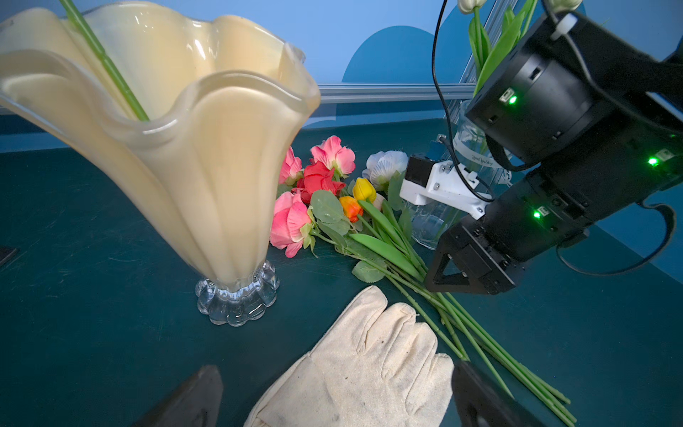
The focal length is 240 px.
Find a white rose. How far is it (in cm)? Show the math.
Pixel: (385, 163)
Endpoints: (372, 154), (393, 174)
Apparent span = sqrt((393 - 372)^2 + (174 - 154)^2) = 29 px
Physical span ≈ 5.0 cm
Depth = focal length * physical span / apparent span = 240 * 5.0 / 29 = 41.4 cm
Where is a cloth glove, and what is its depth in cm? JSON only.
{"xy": [371, 377], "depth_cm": 24.0}
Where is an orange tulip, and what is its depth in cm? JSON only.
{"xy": [352, 208], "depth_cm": 34.6}
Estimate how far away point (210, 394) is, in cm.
8.6
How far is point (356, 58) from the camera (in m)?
0.53
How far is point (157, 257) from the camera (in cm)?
28.5
